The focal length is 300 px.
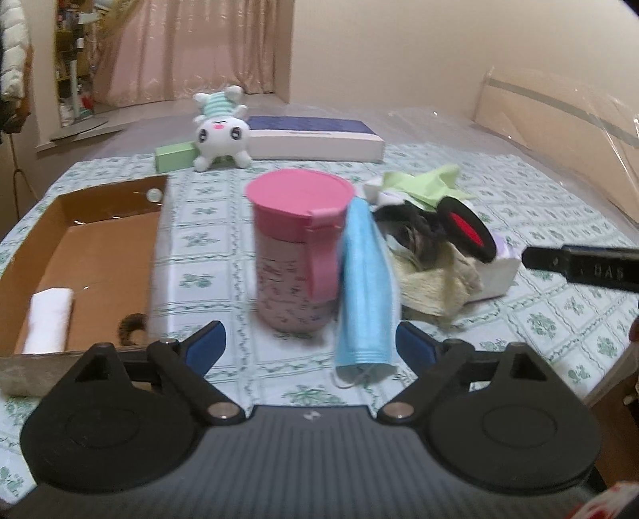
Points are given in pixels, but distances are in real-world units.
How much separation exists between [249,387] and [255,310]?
0.306 feet

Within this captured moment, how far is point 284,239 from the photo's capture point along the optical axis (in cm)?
22.9

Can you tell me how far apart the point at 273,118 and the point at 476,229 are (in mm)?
724

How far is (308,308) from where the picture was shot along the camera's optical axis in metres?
0.272

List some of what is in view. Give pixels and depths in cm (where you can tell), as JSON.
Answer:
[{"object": "pink cup", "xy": [298, 252], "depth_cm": 23.2}, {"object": "white roll", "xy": [50, 319]}, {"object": "blue mask", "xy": [366, 288], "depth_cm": 25.3}, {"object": "box", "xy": [92, 224], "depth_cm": 40.6}]

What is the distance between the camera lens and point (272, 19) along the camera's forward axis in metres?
1.576

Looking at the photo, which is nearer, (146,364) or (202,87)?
(146,364)

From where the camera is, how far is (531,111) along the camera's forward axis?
118.9 cm

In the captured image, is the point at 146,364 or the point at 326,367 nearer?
the point at 146,364

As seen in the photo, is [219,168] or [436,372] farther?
[219,168]

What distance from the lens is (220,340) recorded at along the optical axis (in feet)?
0.405

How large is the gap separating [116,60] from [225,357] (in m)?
2.383

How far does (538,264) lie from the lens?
0.174 metres

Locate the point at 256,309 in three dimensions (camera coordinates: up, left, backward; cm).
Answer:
(-6.1, 5.9, -30.9)

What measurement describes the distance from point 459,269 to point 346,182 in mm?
135

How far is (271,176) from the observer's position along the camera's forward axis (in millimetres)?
266

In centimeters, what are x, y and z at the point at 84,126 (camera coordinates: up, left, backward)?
(72.0, 130.6, -121.5)

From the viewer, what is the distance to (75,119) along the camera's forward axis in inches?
48.84
